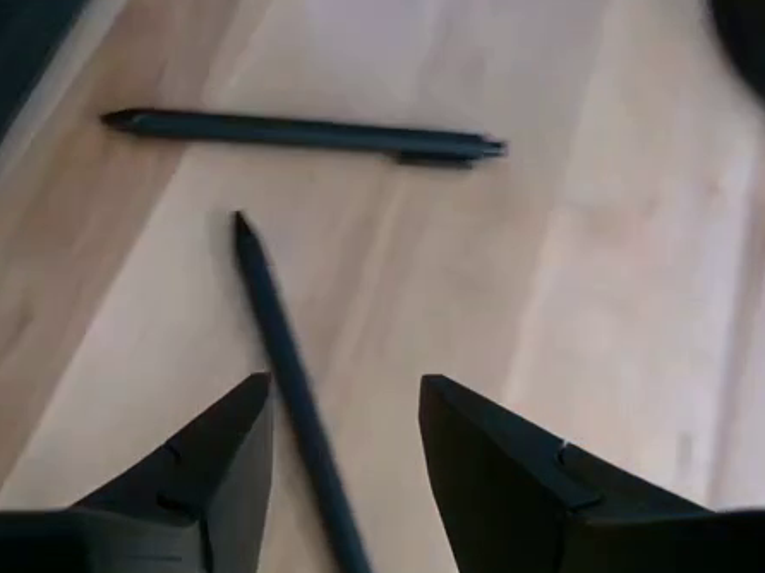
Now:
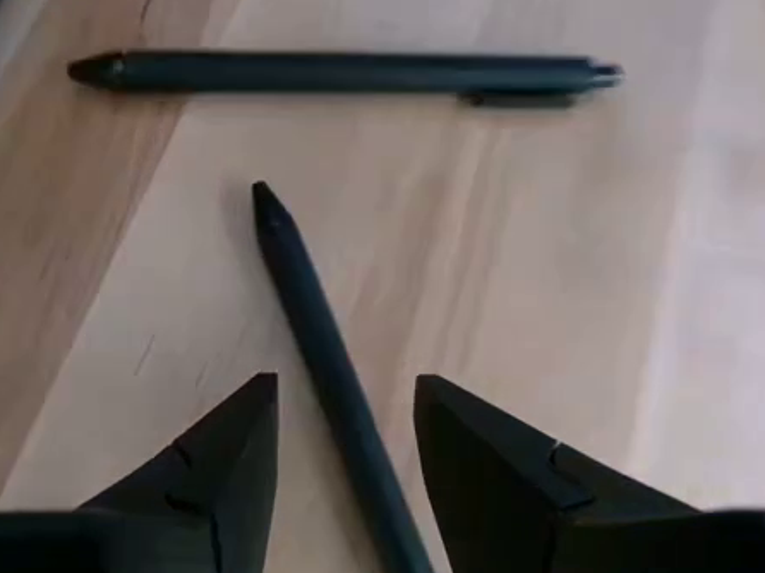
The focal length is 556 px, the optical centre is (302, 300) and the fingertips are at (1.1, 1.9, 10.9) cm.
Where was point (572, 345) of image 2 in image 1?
[458, 346]
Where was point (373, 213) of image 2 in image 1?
[318, 240]
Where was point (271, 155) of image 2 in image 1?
[249, 191]
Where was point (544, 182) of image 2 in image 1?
[447, 224]
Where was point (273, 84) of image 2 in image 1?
[253, 139]
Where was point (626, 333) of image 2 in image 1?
[499, 340]
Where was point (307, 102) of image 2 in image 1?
[278, 153]
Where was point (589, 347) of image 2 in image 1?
[470, 348]
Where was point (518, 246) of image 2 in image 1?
[424, 271]
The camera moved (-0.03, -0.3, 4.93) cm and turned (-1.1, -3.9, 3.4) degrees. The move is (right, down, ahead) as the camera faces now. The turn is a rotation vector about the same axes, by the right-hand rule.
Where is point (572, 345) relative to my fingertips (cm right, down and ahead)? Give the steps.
In image 1: (458, 346)
Lens distortion: small
With the camera's turn undone = (458, 346) rotated by (1.1, 3.9, -3.4) degrees = (502, 326)
Parallax in x = 502 − 572 = -70 px
Pixels from centre = 502 − 302 = 200 px
Depth = (focal length × move right − pixels from centre × move ahead) ÷ parallax = (556 × (-0.03) − 200 × 4.93) ÷ (-70) = (-16.68 − 986) ÷ (-70) = -1002.68 ÷ (-70) = 14.3 cm
Right of the camera = (x − centre x) × depth ÷ focal length = (572 − 302) × 14.3 ÷ 556 = 6.9 cm
Down from the camera = (y − centre y) × depth ÷ focal length = (345 − 300) × 14.3 ÷ 556 = 1.2 cm
Offset = (right, down, depth) − fingertips = (6.9, 1.2, 14.3) − (1.1, 1.9, 10.9) = (5.8, -0.7, 3.4) cm
Between the fingers? no
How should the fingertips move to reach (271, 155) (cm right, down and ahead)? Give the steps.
In image 1: (249, 191)
Lens distortion: small
With the camera's turn undone = (249, 191) rotated by (1.1, 3.9, -3.4) degrees = (280, 183)
Parallax in y = 183 − 155 = 28 px
Pixels from centre = 183 − 300 = -117 px
Depth = (focal length × move down − pixels from centre × move ahead) ÷ parallax = (556 × (-0.3) − (-117) × 4.93) ÷ 28 = (-166.8 − (-576.81)) ÷ 28 = 410.01 ÷ 28 = 14.6 cm
Right of the camera = (x − centre x) × depth ÷ focal length = (271 − 302) × 14.6 ÷ 556 = -0.8 cm
Down from the camera = (y − centre y) × depth ÷ focal length = (155 − 300) × 14.6 ÷ 556 = -3.8 cm
Offset = (right, down, depth) − fingertips = (-0.8, -3.8, 14.6) − (1.1, 1.9, 10.9) = (-1.9, -5.7, 3.7) cm
Between the fingers? no
